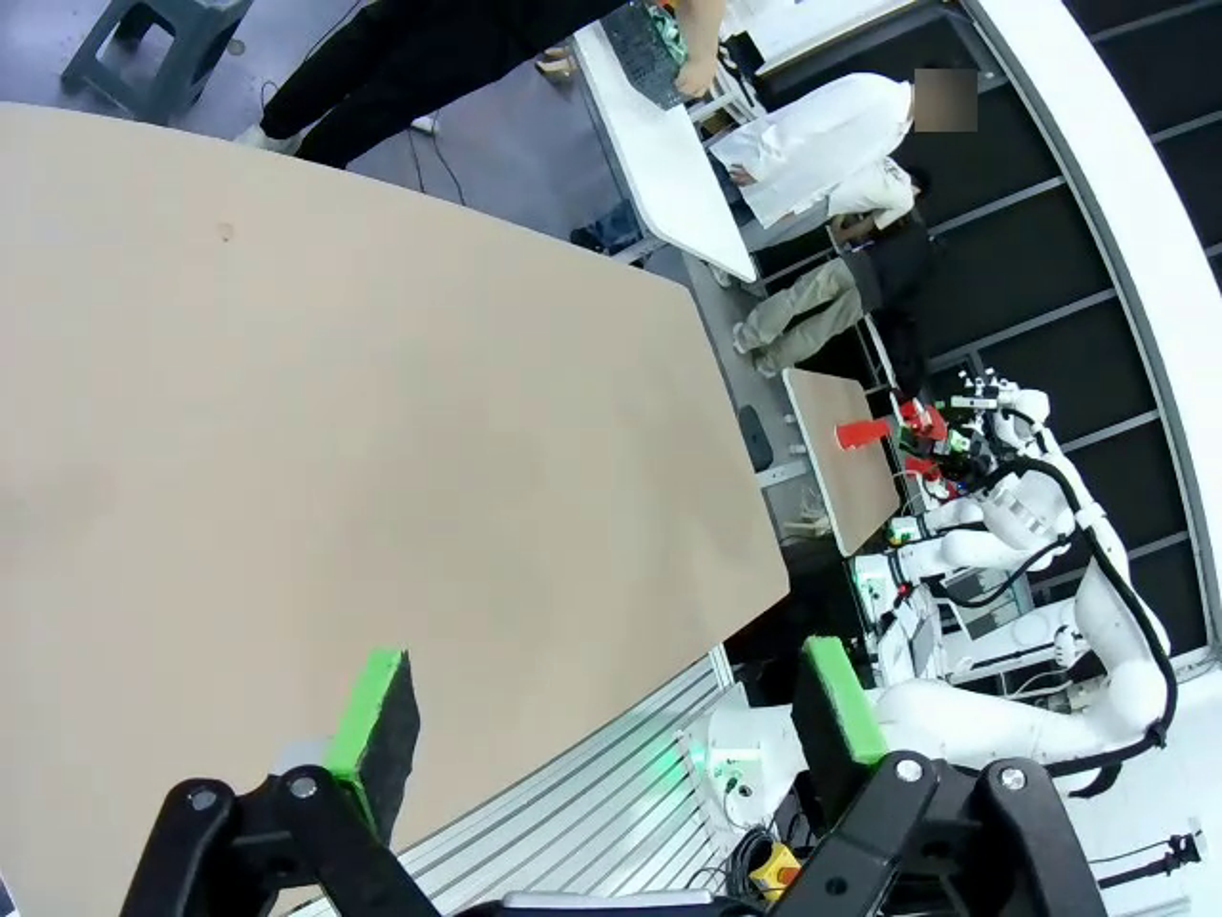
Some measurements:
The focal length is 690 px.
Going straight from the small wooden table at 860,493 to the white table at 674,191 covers fifty-five inches.
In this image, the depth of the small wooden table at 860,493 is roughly ninety-three inches.
